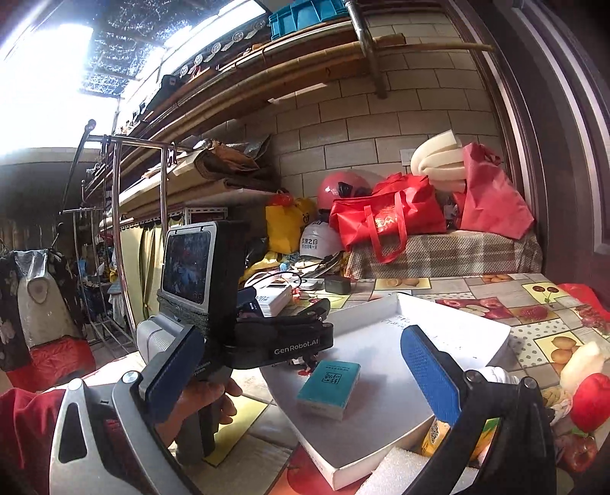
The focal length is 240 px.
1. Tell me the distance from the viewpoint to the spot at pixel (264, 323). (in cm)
about 17.5 cm
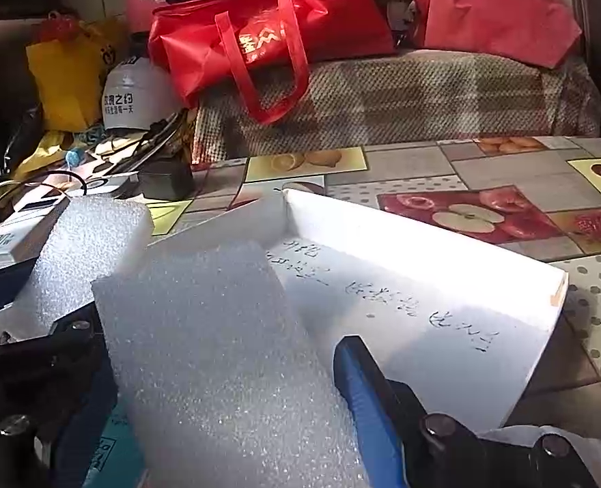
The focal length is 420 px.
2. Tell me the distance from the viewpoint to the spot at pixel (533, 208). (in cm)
about 37.4 cm
